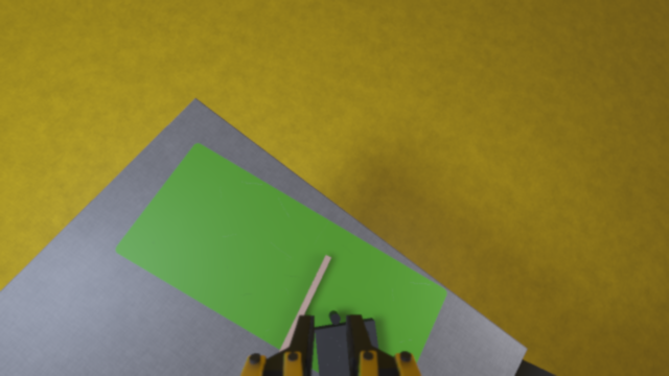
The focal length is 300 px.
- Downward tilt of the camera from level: 76°
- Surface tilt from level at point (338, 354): 0°
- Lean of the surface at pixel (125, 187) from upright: 90°
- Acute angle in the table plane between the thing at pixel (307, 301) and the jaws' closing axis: 63°
